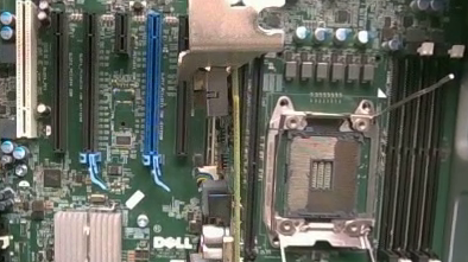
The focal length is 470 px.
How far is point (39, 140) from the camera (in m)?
0.313
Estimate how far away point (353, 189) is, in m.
0.322
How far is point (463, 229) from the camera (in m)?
0.311
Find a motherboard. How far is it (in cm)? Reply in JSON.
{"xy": [127, 155], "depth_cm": 31.6}
